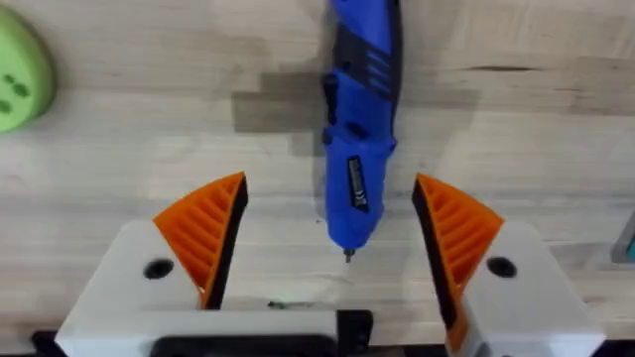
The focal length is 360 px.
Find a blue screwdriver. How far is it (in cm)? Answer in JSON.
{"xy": [362, 80], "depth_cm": 22.9}
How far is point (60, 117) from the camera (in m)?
0.266
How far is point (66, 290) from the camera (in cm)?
35.9
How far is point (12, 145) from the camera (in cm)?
27.4
